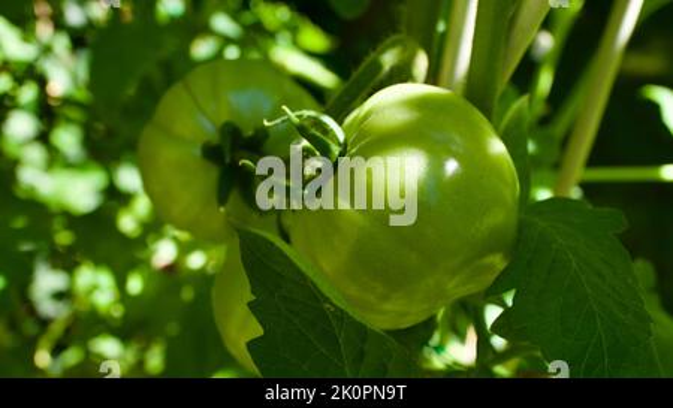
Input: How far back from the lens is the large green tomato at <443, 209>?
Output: 43.2 cm
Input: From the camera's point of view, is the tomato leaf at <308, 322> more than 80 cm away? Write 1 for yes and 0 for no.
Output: 0
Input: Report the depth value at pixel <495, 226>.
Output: 44.0 cm
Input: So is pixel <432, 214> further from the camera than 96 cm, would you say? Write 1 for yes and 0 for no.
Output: 0
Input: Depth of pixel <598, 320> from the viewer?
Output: 43.8 cm
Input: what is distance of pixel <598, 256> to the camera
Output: 44.9 cm
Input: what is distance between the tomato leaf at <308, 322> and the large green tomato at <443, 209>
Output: 5.2 cm
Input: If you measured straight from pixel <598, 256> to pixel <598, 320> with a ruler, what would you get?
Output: 2.2 cm
